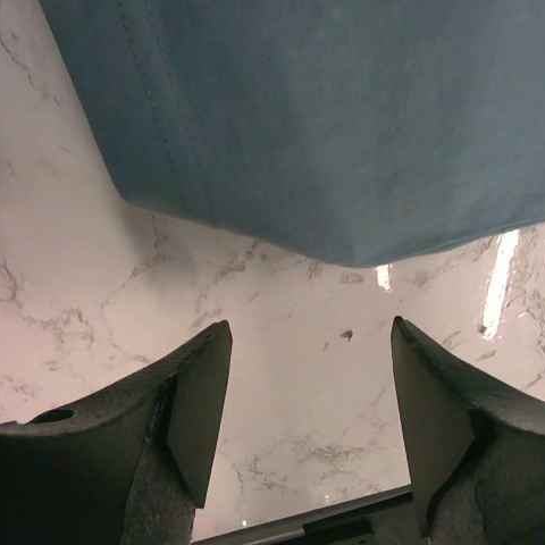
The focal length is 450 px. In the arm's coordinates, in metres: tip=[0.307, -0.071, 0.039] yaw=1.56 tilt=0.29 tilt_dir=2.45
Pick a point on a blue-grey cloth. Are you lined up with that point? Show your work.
Blue-grey cloth: pixel (341, 131)
Where the gripper would land: (293, 274)
Offset right in the picture ≈ 0.015 m
Offset up in the picture ≈ 0.056 m
Picture right, in the arm's axes = (cos(yaw), sin(yaw)) = (cos(1.56), sin(1.56)) = (0.011, 1.000)
Picture up, in the arm's axes = (-sin(yaw), cos(yaw)) = (-1.000, 0.011)
Move = offset right × picture right + offset up × picture up = 0.015 × (0.011, 1.000) + 0.056 × (-1.000, 0.011) = (-0.056, 0.016) m
Target = tip + move = (0.307, -0.071) + (-0.056, 0.016) = (0.251, -0.055) m
Length of the move = √((-0.056)² + 0.016²) = 0.058 m
Lined up (within 0.02 m)? 0.058 ≥ 0.02, so no
